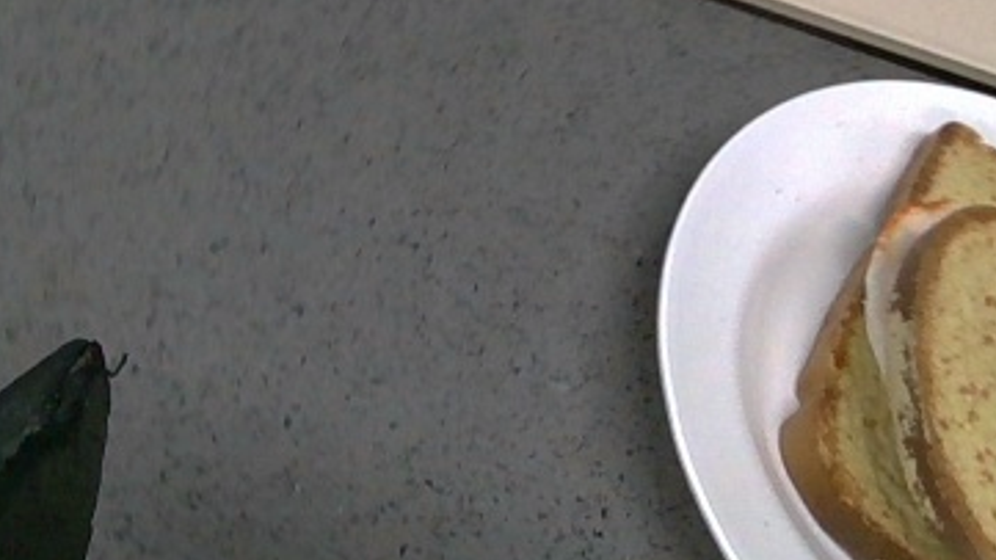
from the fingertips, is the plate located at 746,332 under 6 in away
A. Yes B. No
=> B
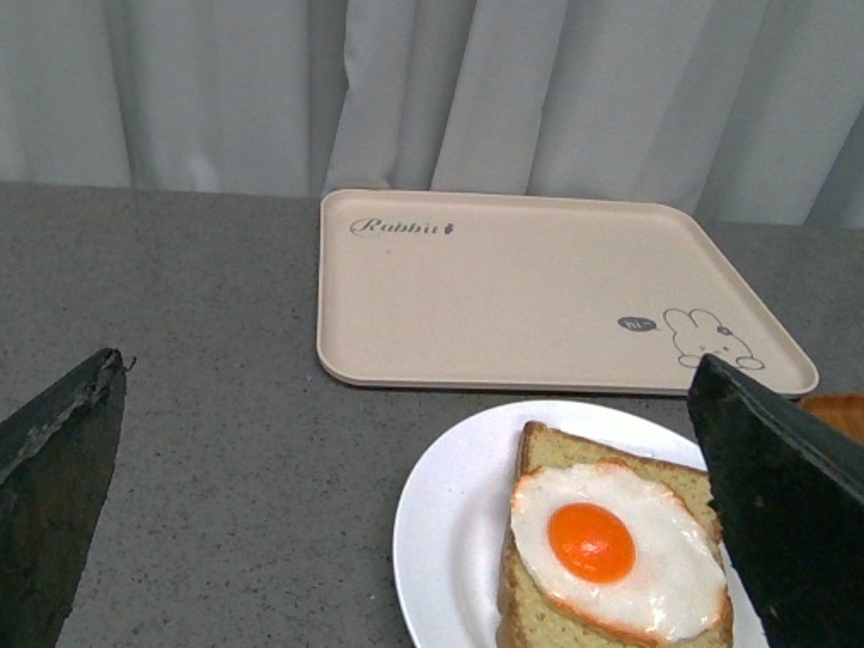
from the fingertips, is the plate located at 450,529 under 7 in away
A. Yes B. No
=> B
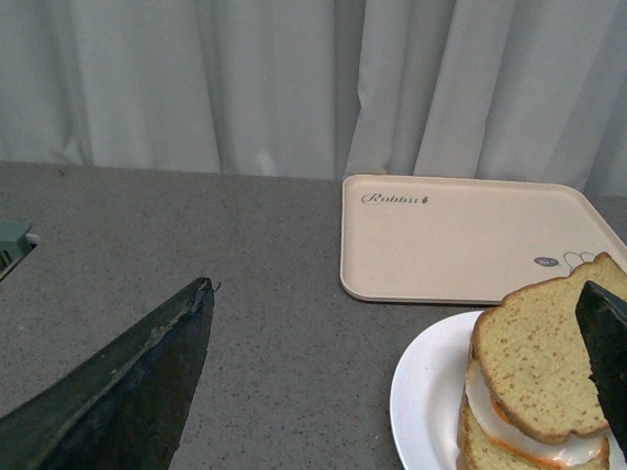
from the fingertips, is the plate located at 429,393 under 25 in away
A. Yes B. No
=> A
